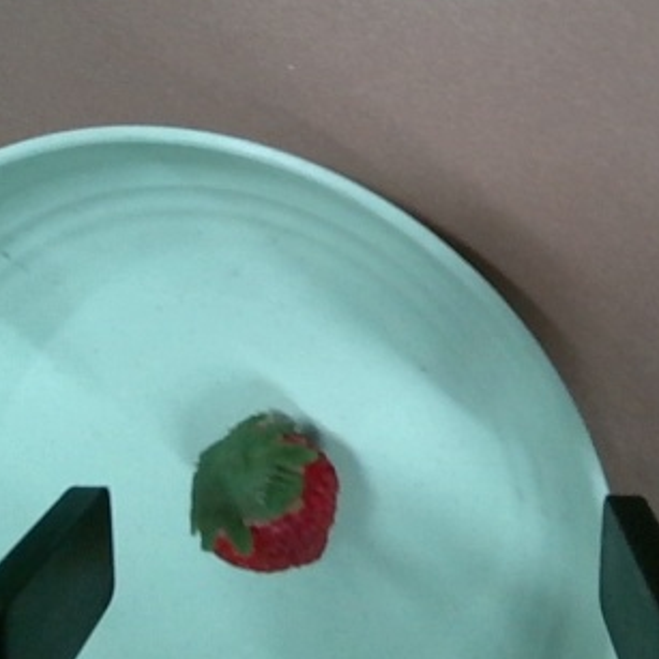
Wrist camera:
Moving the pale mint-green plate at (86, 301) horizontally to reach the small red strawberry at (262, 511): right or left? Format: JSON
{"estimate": "right"}
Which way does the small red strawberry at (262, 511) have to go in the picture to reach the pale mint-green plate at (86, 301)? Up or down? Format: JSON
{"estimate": "up"}
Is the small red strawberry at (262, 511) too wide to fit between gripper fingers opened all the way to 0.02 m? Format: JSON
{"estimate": true}
